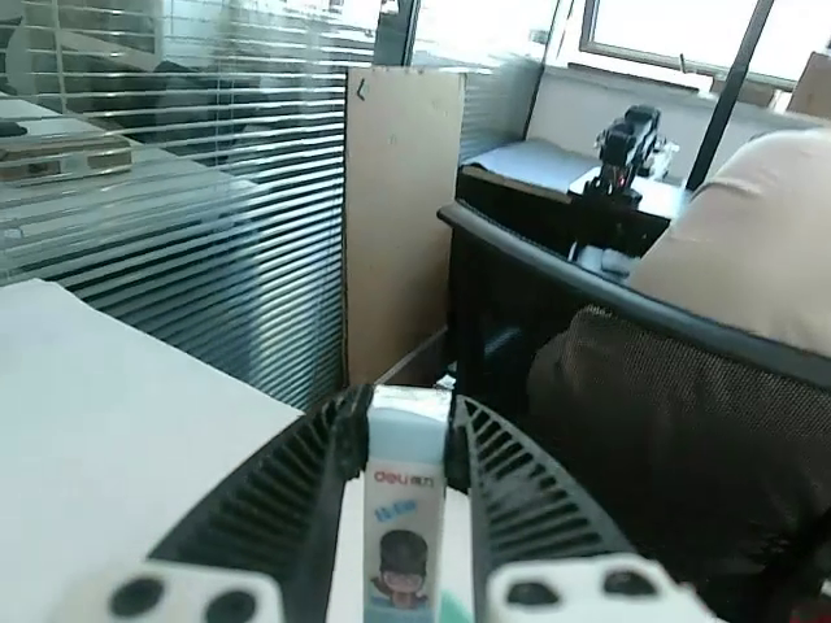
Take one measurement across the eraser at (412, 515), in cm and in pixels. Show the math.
Real size ≈ 1.8 cm
Opposite edges: (364, 515), (443, 516)
Apparent size = √((443 - 364)² + (516 - 515)²) = 79 px
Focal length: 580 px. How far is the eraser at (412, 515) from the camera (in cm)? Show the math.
Depth = focal length × real size / apparent size = 580 × 1.8 / 79 = 13.2 cm
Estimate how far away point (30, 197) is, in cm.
65.8
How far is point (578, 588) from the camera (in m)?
0.074
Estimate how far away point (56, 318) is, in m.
0.560
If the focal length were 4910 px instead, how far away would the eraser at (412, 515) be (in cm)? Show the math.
Depth = focal length × real size / apparent size = 4910 × 1.8 / 79 = 111.9 cm
